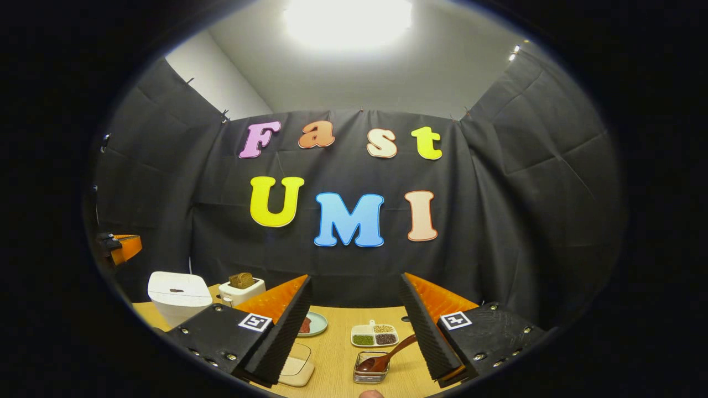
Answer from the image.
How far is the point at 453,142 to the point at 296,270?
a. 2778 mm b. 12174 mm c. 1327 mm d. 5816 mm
c
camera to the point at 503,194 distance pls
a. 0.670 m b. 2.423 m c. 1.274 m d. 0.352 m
a
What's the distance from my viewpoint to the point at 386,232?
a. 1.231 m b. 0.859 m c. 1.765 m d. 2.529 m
b
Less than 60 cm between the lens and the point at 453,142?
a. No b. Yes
a
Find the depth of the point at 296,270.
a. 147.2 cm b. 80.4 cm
b
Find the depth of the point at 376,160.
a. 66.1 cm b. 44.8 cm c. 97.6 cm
c
